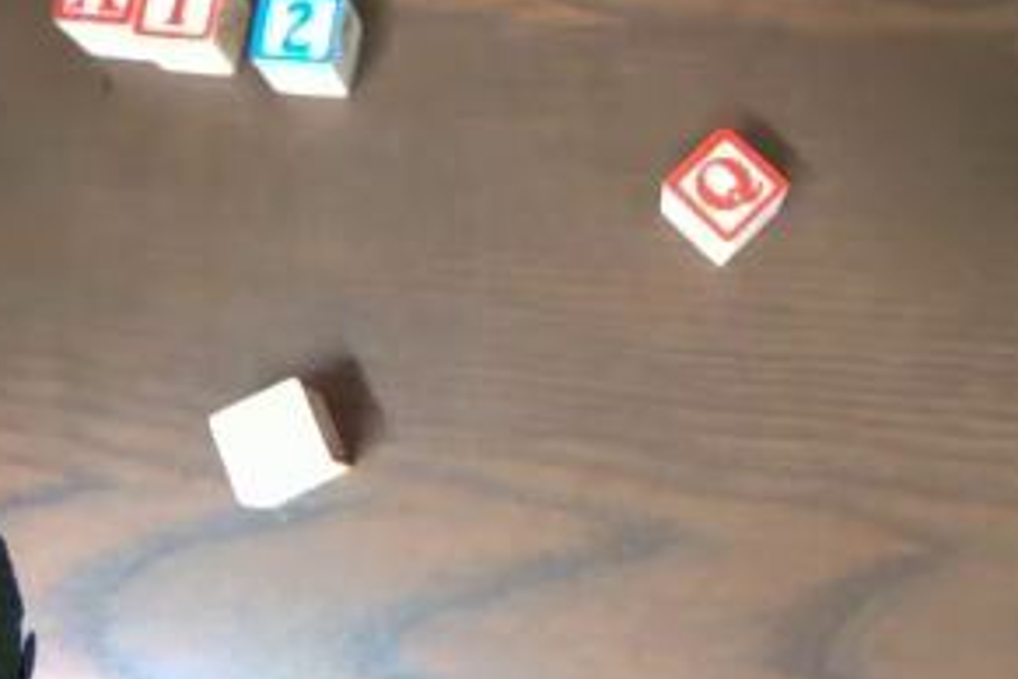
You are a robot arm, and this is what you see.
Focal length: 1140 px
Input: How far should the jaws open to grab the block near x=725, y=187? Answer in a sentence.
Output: The real width of the block near x=725, y=187 is roughly 3.5 centimeters.
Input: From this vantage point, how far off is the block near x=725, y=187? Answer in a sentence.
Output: In this image, the depth of the block near x=725, y=187 is roughly 37.2 centimeters.
